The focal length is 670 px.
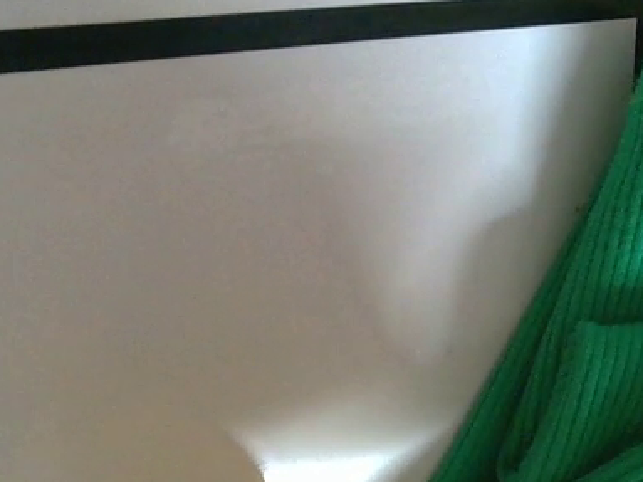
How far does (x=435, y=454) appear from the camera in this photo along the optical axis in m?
0.100

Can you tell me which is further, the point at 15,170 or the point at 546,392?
the point at 546,392

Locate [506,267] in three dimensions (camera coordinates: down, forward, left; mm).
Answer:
(4, 96, -27)

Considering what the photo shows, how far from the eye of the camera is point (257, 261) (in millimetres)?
83

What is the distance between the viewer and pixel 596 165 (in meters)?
0.098

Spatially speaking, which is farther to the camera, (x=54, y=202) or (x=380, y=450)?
(x=380, y=450)

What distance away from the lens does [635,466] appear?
3.34 inches

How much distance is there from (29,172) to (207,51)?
0.073 feet

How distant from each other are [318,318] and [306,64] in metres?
0.032

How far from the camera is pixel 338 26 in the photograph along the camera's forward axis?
0.080 metres

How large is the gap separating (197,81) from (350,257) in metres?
0.028

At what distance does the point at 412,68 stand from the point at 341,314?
33 millimetres

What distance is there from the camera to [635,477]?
85mm

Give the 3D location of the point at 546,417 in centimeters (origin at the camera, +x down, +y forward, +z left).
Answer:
(2.5, 9.2, -3.2)

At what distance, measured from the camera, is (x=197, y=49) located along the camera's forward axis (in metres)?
0.075

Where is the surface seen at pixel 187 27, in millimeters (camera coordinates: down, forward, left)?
(-22, 74, 14)

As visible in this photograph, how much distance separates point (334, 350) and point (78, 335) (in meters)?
0.032

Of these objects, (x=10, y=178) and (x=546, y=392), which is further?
(x=546, y=392)

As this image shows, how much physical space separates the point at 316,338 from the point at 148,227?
0.026m

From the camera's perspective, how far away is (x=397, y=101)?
3.32 inches

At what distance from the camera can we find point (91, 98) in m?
0.073
